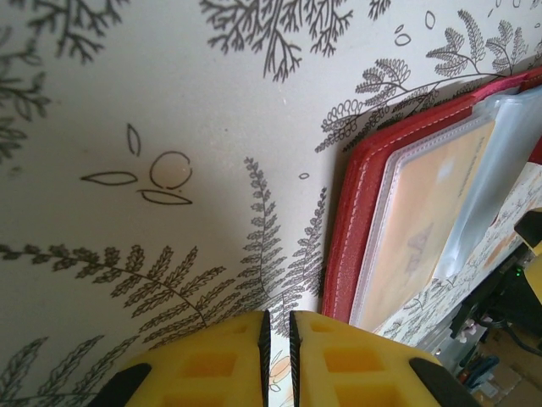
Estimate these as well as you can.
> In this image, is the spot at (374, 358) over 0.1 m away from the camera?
nope
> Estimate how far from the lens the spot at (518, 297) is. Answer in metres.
0.388 m
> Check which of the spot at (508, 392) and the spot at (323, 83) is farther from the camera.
the spot at (508, 392)
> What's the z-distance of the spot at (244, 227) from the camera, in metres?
0.075 m
